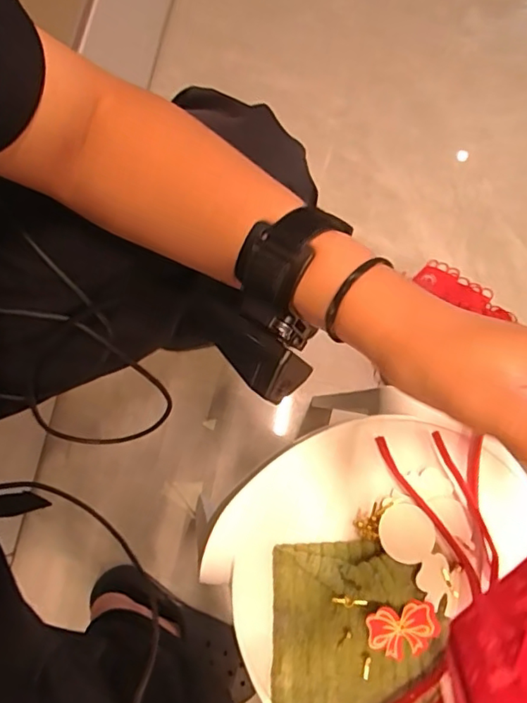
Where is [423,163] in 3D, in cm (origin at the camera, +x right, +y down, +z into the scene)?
(27.5, -32.5, 92.9)

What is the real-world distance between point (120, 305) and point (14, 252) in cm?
8.0

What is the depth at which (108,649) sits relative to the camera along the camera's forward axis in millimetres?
429

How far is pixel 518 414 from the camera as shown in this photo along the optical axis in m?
0.187

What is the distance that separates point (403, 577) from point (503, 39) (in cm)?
105.5

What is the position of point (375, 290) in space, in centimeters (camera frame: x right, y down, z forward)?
(5.1, -2.8, 24.6)

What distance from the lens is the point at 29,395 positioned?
475 millimetres

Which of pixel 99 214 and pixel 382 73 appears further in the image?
pixel 382 73

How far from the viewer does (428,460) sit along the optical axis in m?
0.415

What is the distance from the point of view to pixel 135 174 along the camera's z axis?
0.952 ft

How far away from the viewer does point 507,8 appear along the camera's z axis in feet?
3.514

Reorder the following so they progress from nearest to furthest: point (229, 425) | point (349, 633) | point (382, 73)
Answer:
point (349, 633), point (229, 425), point (382, 73)

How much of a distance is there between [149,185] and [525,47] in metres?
1.052

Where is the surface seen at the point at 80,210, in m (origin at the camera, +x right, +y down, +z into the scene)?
(-0.109, -0.084, 0.321)

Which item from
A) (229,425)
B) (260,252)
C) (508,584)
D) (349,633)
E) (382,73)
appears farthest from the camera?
(382,73)

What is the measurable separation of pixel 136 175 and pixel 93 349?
0.599 feet

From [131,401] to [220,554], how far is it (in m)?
0.489

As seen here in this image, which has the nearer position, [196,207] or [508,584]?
[508,584]

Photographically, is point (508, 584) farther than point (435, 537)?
No

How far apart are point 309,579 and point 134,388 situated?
0.529 meters

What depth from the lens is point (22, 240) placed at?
37.1 centimetres

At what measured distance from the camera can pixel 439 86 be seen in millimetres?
980

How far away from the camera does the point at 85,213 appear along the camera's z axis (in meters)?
0.322
